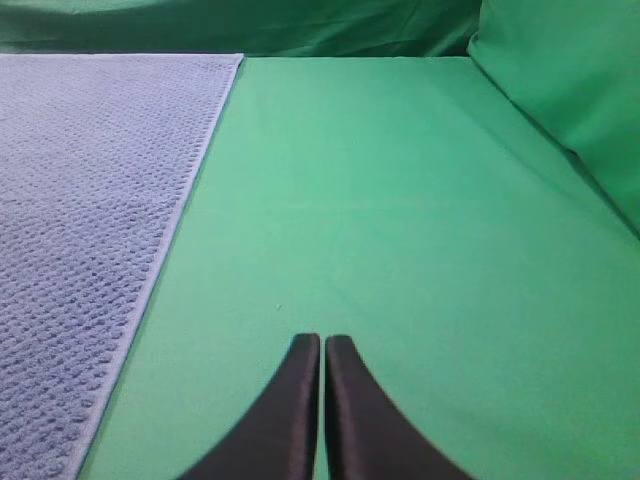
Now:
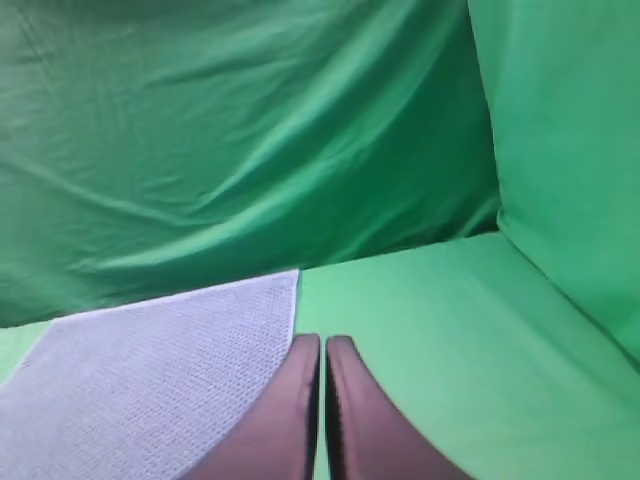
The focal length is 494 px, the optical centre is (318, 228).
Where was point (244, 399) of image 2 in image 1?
[157, 145]
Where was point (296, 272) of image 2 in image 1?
[240, 55]
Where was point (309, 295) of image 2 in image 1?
[250, 76]
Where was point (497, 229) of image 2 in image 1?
[467, 55]
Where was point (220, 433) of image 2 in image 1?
[123, 167]
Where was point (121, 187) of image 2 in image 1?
out of view
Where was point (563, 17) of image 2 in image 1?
out of view
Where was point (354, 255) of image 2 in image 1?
[309, 54]
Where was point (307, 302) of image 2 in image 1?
[247, 81]
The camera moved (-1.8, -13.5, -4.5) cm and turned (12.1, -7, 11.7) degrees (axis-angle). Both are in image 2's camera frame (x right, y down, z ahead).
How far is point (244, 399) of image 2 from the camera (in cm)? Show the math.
Match in image 1: (157, 145)
Lens distortion: small
Corrected for the turn = (157, 145) rotated by (-12.1, 7, -11.7) degrees = (220, 277)
Parallax in y = 277 - 399 = -122 px
Pixels from centre = 277 - 228 = 49 px
Depth = (focal length * move down - pixels from centre * move ahead) / parallax = (494 * (-13.5) - 49 * (-4.5)) / (-122) = (-6669 - (-220.5)) / (-122) = -6448.5 / (-122) = 52.9 cm
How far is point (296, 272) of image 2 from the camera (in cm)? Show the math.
Match in image 1: (240, 55)
Lens distortion: small
Corrected for the turn = (240, 55) rotated by (-12.1, 7, -11.7) degrees = (282, 179)
Parallax in y = 179 - 272 = -93 px
Pixels from centre = 179 - 228 = -49 px
Depth = (focal length * move down - pixels from centre * move ahead) / parallax = (494 * (-13.5) - (-49) * (-4.5)) / (-93) = (-6669 - 220.5) / (-93) = -6889.5 / (-93) = 74.1 cm
